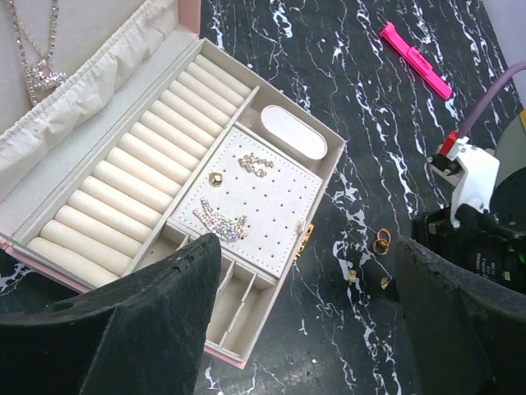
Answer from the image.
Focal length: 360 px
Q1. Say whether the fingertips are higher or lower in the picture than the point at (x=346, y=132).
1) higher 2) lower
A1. 2) lower

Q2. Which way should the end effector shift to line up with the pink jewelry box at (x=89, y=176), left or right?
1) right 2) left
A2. 2) left

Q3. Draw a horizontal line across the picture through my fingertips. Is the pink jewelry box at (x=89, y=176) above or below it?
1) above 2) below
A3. 1) above

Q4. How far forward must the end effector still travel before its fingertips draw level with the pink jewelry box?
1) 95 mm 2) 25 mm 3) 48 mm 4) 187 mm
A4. 1) 95 mm

